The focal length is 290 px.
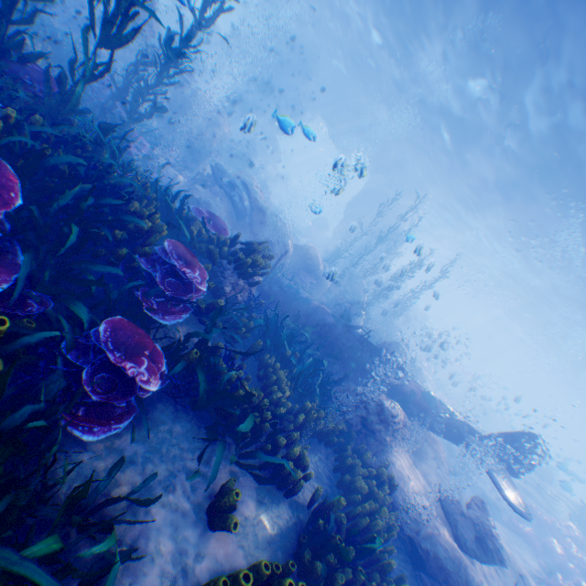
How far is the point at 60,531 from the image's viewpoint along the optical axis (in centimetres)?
244

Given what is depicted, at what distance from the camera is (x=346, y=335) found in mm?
9898

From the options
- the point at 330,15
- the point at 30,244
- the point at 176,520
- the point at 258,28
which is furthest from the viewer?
the point at 258,28

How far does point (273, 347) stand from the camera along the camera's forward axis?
279 inches

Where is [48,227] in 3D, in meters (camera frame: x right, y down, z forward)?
(-2.65, -0.71, 3.17)

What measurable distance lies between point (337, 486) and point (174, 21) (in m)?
42.0

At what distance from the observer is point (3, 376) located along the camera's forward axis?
218cm

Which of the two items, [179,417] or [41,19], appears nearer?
[179,417]

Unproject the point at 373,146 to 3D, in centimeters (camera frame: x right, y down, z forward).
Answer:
(763, -1390, 2789)

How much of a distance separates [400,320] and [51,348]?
32707 millimetres

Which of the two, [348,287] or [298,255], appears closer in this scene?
[348,287]

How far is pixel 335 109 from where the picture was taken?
27.8 metres

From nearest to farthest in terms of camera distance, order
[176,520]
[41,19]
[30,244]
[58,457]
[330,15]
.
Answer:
[58,457]
[176,520]
[30,244]
[41,19]
[330,15]

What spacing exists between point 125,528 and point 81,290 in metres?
2.91

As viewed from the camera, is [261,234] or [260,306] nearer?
[260,306]

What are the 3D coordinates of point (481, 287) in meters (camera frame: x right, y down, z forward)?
(27.59, -0.74, 42.97)

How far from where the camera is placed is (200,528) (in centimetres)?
339

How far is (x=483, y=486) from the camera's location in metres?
16.8

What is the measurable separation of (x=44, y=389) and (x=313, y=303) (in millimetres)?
8048

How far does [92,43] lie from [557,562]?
1246 inches

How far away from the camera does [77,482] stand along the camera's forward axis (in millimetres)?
2842

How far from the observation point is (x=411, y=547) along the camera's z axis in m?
6.07

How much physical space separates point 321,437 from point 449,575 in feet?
10.8
